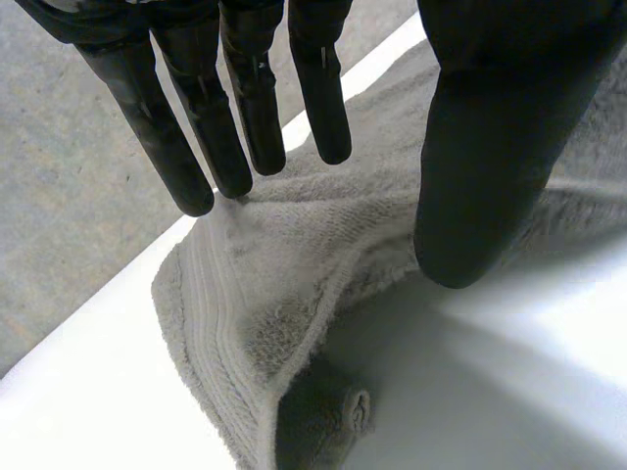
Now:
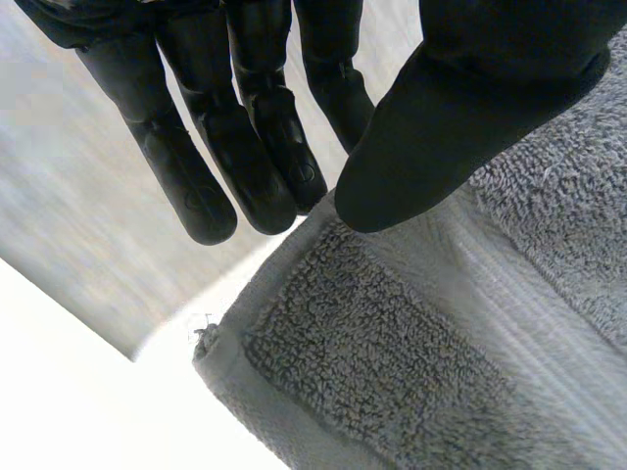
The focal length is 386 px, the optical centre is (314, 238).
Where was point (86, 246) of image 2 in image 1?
out of view
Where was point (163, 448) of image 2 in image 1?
out of view
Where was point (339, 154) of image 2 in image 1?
hidden
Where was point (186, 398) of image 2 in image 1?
[29, 421]
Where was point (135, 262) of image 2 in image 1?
out of view
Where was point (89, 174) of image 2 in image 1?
out of view
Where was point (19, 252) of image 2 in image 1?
out of view
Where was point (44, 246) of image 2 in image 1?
out of view
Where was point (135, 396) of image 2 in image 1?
out of view
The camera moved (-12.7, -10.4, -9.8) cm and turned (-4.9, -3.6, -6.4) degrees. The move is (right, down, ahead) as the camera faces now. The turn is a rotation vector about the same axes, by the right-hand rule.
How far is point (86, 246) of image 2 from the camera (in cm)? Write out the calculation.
Same point in image 1: out of view, so can't triangulate
Depth ≈ 62.6 cm
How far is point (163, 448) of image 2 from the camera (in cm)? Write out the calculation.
Same point in image 1: out of view, so can't triangulate
Depth ≈ 52.6 cm
